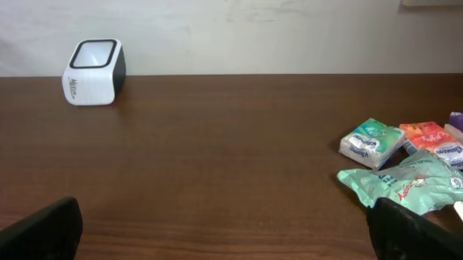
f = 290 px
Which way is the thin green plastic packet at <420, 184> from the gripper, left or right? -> right
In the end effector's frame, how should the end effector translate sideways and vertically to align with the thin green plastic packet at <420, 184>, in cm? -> right: 20.4 / down: 12.0
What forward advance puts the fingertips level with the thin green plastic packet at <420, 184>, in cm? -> 16.2
